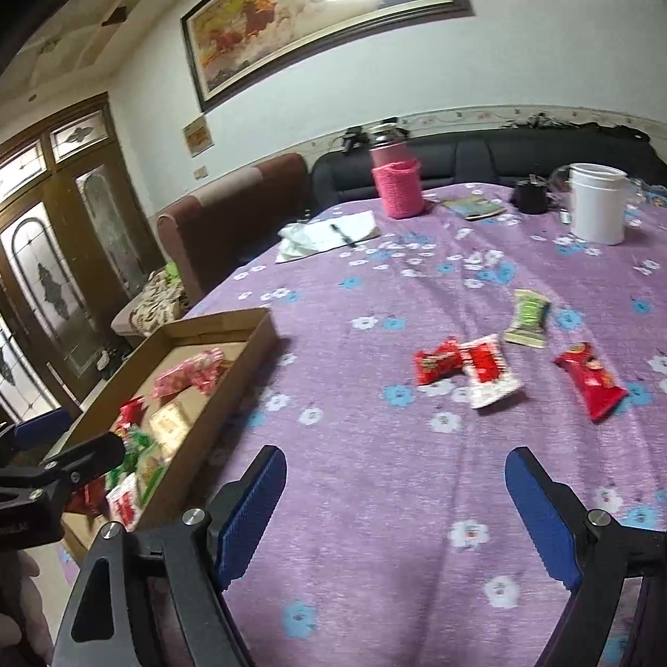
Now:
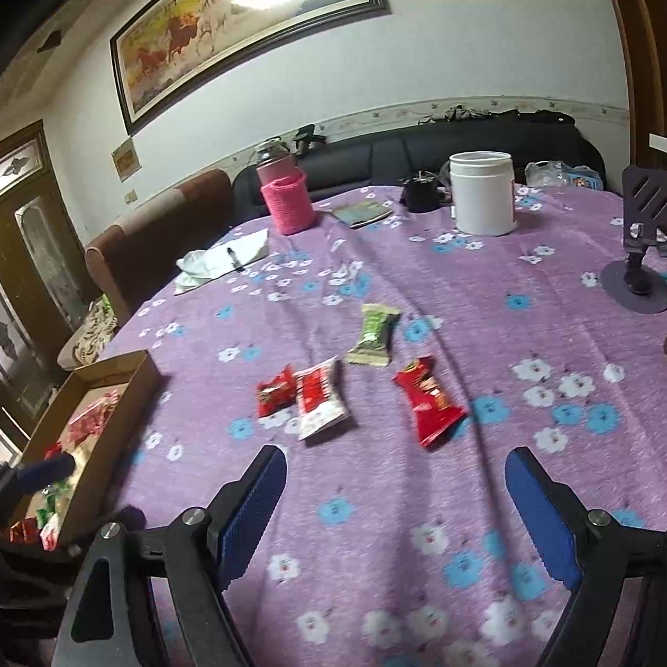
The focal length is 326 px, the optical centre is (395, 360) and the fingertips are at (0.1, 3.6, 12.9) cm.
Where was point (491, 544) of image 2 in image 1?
[662, 498]
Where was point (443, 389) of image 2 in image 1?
[605, 371]
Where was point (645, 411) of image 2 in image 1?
out of view
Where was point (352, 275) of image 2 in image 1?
[490, 262]
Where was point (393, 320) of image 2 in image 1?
[545, 308]
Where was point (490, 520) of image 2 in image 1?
[658, 480]
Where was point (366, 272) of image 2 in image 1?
[509, 261]
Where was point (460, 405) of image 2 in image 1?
[620, 386]
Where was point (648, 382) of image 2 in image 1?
out of view
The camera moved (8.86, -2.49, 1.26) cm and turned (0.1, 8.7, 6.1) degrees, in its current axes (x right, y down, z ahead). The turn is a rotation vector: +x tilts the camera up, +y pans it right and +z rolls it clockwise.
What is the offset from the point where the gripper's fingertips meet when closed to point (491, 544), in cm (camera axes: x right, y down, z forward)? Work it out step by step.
Match in image 1: (662, 498)
Lens distortion: too large to triangulate
Depth ≈ 13.3 cm
Right of the camera ≈ 4.6 cm
Down from the camera ≈ 8.7 cm
From the fingertips = (right, down, depth) - fingertips = (4.6, 8.7, 13.3) - (0.1, 3.6, 12.9) = (4.5, 5.1, 0.4) cm
If I closed now, would that point be between the fingertips? no
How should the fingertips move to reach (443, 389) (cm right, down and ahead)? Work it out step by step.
Match in image 1: (605, 371)
Lens distortion: too large to triangulate
Depth ≈ 21.1 cm
Right of the camera = (x - centre x) · depth / focal length = (443 - 395) · 21.1 / 326 = 3.1 cm
Down from the camera = (y - centre y) · depth / focal length = (389 - 360) · 21.1 / 326 = 1.9 cm
From the fingertips = (right, down, depth) - fingertips = (3.1, 1.9, 21.1) - (0.1, 3.6, 12.9) = (3.0, -1.7, 8.2) cm
If I closed now, would that point be between the fingertips? no
